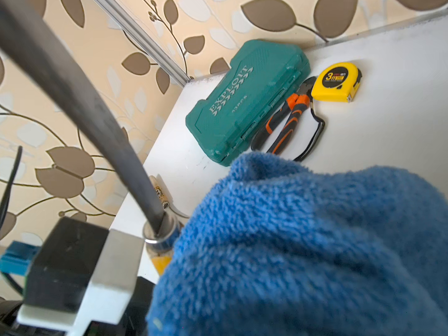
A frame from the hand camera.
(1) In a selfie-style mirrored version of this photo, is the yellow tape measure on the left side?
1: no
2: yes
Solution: 2
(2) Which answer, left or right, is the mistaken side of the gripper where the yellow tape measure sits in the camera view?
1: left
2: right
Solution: 1
